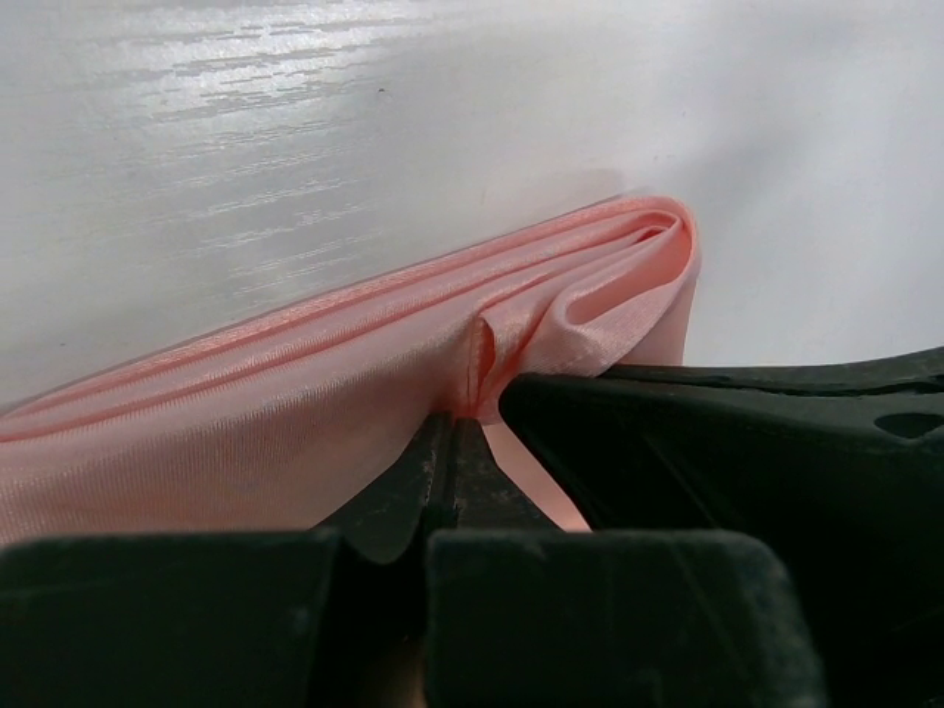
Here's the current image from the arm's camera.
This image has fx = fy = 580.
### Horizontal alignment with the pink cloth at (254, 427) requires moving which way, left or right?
left

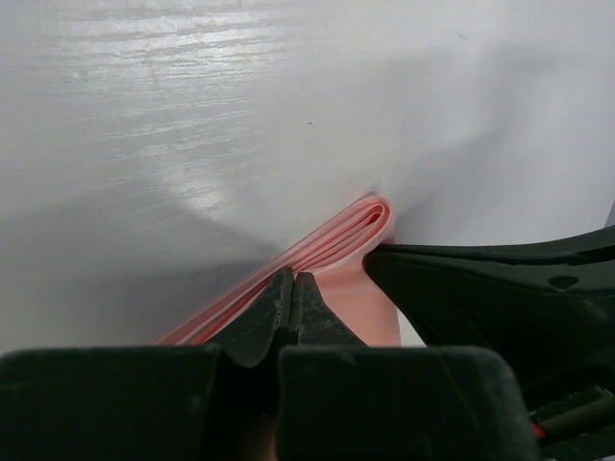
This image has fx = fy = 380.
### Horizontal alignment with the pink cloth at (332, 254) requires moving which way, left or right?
right

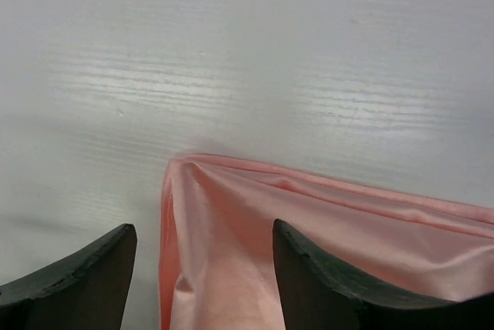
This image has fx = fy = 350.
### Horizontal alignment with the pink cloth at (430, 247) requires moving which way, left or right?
right

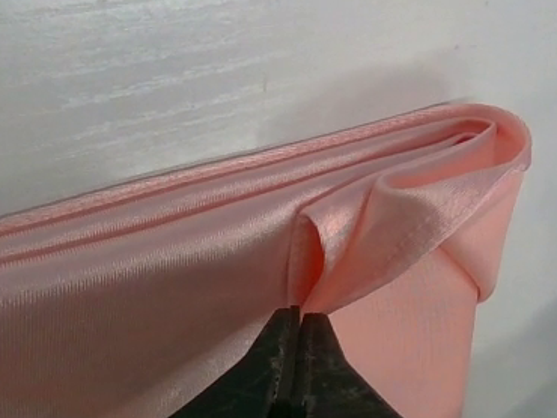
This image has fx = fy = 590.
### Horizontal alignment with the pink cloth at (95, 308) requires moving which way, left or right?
left

